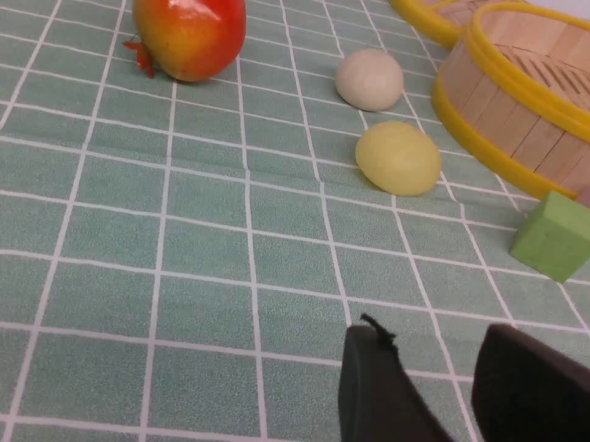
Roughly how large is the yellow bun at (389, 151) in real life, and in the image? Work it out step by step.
Actual span: about 5.7 cm
Endpoints: (364, 132), (434, 185)
Span in the image = sqrt((434 - 364)^2 + (185 - 132)^2) = 88 px
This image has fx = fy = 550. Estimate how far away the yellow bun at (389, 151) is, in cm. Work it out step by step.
Distance = focal length * actual span / span in the image = 550 * 5.7 / 88 = 35.6 cm
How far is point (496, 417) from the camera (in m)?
0.11
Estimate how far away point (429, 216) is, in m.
0.37
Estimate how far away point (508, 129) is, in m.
0.41
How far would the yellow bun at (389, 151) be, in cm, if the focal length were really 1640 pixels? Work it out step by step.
Distance = focal length * actual span / span in the image = 1640 * 5.7 / 88 = 106.2 cm
